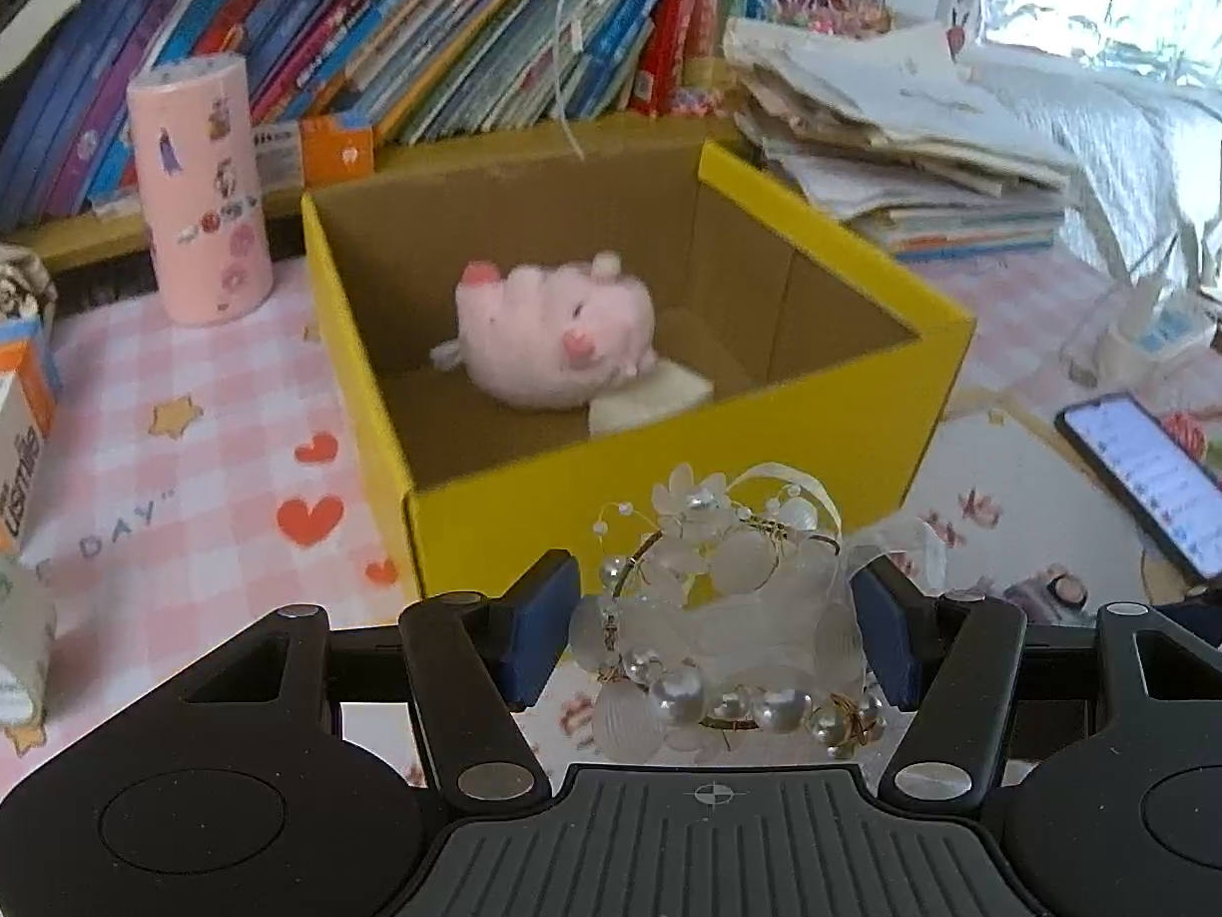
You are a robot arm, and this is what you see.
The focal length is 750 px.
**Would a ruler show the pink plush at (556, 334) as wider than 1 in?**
Yes

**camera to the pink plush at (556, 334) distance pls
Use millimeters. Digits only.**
340

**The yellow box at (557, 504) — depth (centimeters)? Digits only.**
22.1

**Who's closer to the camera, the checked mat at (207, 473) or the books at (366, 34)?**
checked mat

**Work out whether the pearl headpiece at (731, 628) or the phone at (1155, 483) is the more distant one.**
phone

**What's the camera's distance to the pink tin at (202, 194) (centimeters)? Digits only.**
36.5

